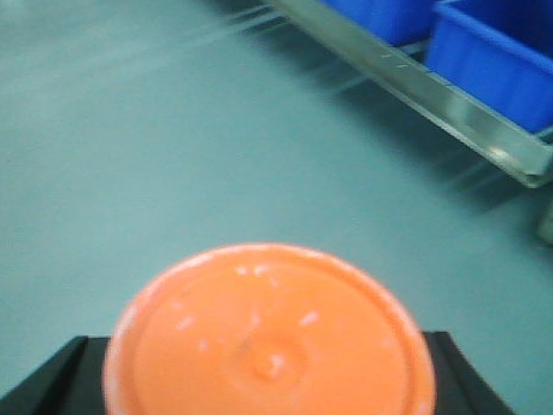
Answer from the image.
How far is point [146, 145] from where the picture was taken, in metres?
1.73 m
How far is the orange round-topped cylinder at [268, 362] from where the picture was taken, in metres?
0.09 m
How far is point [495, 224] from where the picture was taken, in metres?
1.61 m
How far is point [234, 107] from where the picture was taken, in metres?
1.91 m
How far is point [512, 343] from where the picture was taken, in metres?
1.33 m
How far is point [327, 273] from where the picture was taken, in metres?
0.10 m
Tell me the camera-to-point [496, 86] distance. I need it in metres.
1.63 m
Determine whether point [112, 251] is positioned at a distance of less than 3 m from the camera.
yes
